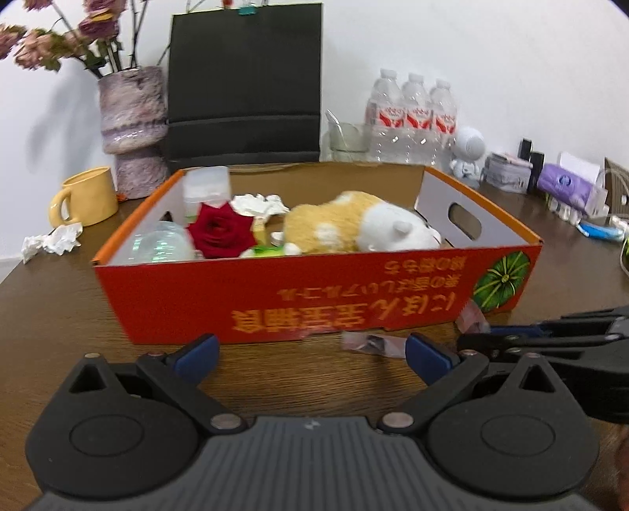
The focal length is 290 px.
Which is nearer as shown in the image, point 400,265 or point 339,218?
point 400,265

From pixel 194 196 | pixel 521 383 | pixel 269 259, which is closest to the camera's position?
pixel 521 383

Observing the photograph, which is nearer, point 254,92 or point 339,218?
point 339,218

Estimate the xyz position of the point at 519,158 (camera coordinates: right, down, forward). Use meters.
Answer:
(0.563, -0.287, 0.623)

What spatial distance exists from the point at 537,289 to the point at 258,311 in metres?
0.288

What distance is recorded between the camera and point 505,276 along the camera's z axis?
19.4cm

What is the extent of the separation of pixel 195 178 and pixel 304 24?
1.068 feet

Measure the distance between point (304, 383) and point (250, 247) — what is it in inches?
4.85

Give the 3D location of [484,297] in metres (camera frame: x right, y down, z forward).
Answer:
(0.134, 0.027, 0.203)

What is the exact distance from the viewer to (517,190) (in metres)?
0.590

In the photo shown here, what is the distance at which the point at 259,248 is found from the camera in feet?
0.835

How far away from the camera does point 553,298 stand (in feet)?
0.784

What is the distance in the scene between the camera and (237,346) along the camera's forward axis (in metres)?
0.192

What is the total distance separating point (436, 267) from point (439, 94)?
522mm

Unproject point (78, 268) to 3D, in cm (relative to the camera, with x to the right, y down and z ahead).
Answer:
(-28.3, 0.6, 27.0)

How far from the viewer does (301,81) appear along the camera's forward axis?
15.83 inches

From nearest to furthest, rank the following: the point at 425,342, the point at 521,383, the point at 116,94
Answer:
the point at 521,383
the point at 425,342
the point at 116,94

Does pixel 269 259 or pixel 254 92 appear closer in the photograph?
pixel 269 259

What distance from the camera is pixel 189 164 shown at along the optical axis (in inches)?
17.40

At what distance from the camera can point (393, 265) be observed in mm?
171

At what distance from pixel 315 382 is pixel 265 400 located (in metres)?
0.033

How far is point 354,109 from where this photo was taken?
544 millimetres

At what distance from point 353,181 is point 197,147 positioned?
0.870 ft
